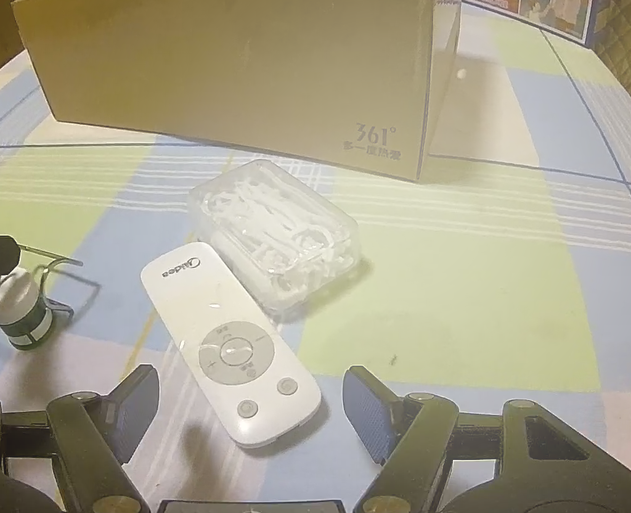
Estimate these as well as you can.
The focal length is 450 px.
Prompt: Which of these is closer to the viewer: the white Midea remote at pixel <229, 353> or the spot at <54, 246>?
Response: white Midea remote at pixel <229, 353>

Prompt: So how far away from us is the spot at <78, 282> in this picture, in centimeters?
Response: 23.8

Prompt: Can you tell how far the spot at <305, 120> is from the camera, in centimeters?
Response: 28.3

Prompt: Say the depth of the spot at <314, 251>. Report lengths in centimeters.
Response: 21.8

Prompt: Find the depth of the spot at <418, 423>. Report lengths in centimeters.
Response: 8.6

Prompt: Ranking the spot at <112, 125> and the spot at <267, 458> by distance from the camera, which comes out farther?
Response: spot at <112, 125>

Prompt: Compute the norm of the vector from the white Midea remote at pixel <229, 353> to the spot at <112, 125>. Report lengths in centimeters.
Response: 26.1

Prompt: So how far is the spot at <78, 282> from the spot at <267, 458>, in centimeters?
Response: 15.0

